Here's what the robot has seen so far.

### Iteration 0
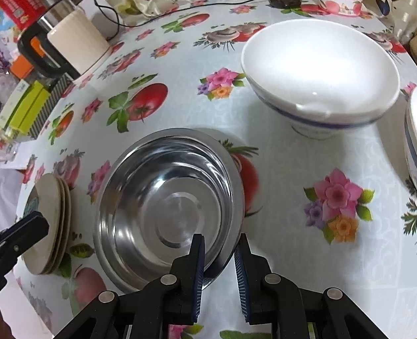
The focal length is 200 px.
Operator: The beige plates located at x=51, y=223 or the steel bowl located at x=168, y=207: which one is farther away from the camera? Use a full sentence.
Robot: Of the beige plates located at x=51, y=223 and the steel bowl located at x=168, y=207, the camera is farther from the beige plates.

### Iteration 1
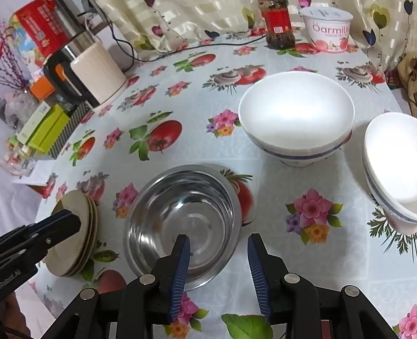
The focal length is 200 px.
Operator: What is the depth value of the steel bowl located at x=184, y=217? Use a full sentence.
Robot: The camera's distance to the steel bowl located at x=184, y=217 comes out to 8.7 inches.
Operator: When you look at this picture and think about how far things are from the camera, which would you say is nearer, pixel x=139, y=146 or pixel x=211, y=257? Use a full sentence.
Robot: In the depth comparison of pixel x=139, y=146 and pixel x=211, y=257, the closer one is pixel x=211, y=257.
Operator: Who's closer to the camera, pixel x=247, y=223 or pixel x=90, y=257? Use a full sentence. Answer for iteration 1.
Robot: Of pixel x=247, y=223 and pixel x=90, y=257, the lower depth value goes to pixel x=247, y=223.

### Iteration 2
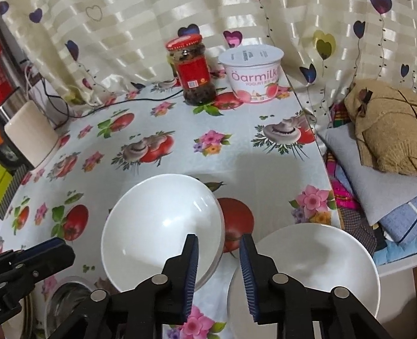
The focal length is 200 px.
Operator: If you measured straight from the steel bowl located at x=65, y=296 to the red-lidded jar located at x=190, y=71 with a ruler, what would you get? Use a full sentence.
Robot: From the steel bowl located at x=65, y=296 to the red-lidded jar located at x=190, y=71 it is 15.3 inches.

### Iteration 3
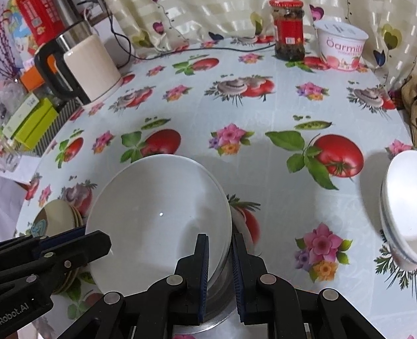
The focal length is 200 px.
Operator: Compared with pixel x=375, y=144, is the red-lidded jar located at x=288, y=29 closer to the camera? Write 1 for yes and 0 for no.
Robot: 0
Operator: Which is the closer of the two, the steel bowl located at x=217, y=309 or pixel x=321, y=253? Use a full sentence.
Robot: Comparing the steel bowl located at x=217, y=309 and pixel x=321, y=253, the smaller distance from the camera belongs to the steel bowl located at x=217, y=309.
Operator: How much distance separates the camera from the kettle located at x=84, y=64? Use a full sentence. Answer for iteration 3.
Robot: The kettle located at x=84, y=64 lies at roughly 15.2 inches from the camera.

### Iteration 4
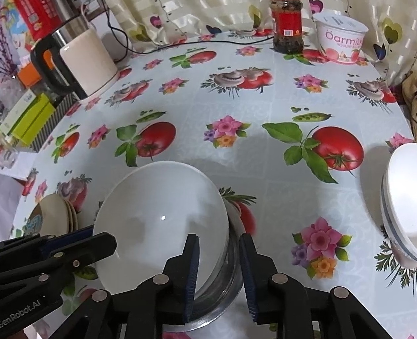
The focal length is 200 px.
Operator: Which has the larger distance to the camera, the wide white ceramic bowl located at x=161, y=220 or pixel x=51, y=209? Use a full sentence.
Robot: Of the pair the wide white ceramic bowl located at x=161, y=220 and pixel x=51, y=209, the one farther out is pixel x=51, y=209.
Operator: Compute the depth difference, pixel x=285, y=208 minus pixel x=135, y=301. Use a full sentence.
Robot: The front-to-back separation from pixel x=135, y=301 back to pixel x=285, y=208 is 4.9 inches.
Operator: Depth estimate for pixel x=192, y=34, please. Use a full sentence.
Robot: The distance between the lens and pixel x=192, y=34 is 19.3 inches.
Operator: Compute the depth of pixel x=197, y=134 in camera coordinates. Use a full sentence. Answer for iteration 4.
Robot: Seen from the camera, pixel x=197, y=134 lies at a depth of 10.6 inches.
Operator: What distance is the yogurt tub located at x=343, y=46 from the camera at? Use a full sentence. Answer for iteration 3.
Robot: The camera sees the yogurt tub located at x=343, y=46 at a depth of 10.4 inches.

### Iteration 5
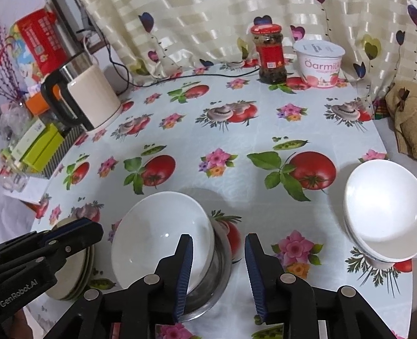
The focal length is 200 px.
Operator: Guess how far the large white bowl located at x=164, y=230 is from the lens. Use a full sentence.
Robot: In camera coordinates, the large white bowl located at x=164, y=230 has a depth of 8.3 inches.
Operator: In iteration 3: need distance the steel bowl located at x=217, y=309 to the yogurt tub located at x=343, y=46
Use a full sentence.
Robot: The estimated distance from the yogurt tub located at x=343, y=46 to the steel bowl located at x=217, y=309 is 17.1 inches.
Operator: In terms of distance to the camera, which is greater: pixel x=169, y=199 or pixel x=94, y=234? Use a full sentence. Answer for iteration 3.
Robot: Comparing how far pixel x=169, y=199 and pixel x=94, y=234 are from the camera, the farther is pixel x=169, y=199.
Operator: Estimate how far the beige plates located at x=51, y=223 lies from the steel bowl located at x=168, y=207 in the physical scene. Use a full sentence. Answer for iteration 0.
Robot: The vector from the steel bowl located at x=168, y=207 to the beige plates located at x=51, y=223 has a length of 6.7 inches.
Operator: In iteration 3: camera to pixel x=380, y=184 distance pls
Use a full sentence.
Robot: In camera coordinates, pixel x=380, y=184 has a depth of 6.8 inches.
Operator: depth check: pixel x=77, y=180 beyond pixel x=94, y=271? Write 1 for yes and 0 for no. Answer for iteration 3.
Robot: 1
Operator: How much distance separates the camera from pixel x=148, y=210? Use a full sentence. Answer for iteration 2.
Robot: The z-distance from the camera to pixel x=148, y=210 is 7.0 inches.
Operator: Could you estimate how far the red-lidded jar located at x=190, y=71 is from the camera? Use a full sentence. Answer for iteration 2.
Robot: Relative to the camera, the red-lidded jar located at x=190, y=71 sits at a depth of 12.9 inches.
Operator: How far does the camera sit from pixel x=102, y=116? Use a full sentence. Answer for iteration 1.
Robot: The image puts pixel x=102, y=116 at a depth of 19.1 inches.
